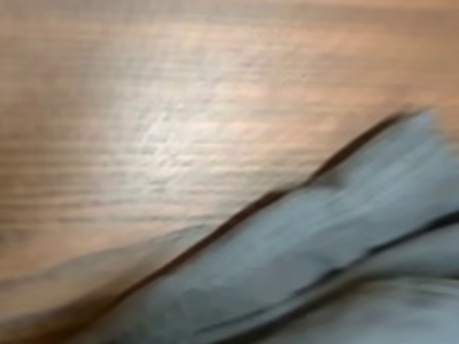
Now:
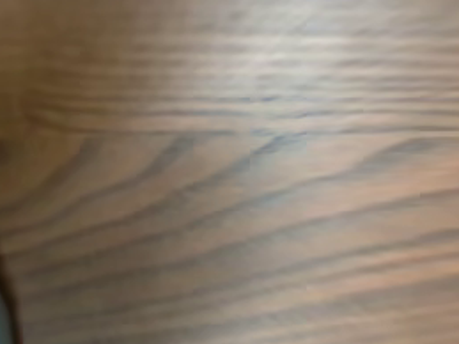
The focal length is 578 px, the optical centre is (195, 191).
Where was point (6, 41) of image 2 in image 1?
out of view
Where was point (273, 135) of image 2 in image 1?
out of view
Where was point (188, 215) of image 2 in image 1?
out of view
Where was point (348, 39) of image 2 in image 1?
out of view
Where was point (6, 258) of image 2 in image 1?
out of view
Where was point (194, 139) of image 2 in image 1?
out of view
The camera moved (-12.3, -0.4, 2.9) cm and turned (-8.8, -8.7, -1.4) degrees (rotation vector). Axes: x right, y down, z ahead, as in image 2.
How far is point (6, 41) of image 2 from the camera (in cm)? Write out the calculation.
In image 1: out of view, so can't triangulate
Depth ≈ 19.2 cm
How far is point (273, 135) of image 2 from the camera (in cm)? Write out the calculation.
In image 1: out of view, so can't triangulate
Depth ≈ 20.2 cm
